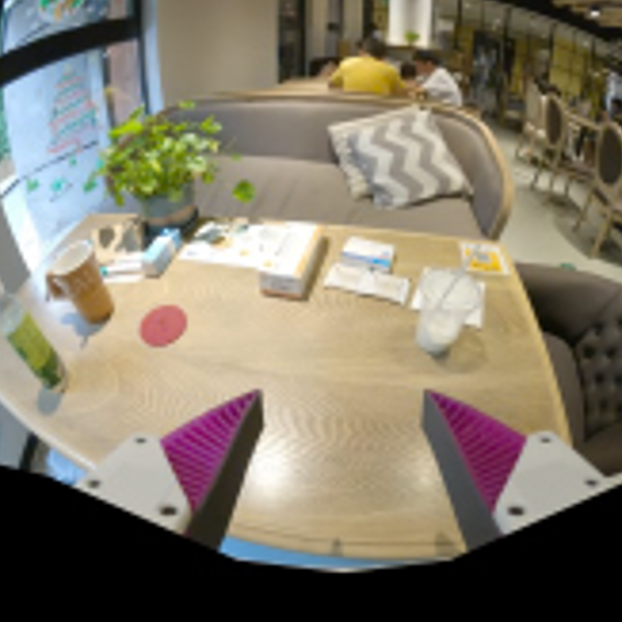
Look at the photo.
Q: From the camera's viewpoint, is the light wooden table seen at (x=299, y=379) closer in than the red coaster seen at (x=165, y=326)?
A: Yep.
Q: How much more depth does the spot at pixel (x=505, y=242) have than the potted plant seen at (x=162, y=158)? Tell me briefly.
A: About 4.5 ft.
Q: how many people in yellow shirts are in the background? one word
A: One
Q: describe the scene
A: The gripper is over a wooden table in what looks like a cafe, with drinks, boxes, papers and a leafy plant on it. A cushioned bench seat is on the far side, next to a window on the left. People are sitting further back, with more chairs off to the right.
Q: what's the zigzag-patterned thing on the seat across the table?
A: It's a grey and white throw pillow.
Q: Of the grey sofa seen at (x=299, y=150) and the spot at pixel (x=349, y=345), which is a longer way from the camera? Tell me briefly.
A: I'd go with the grey sofa seen at (x=299, y=150).
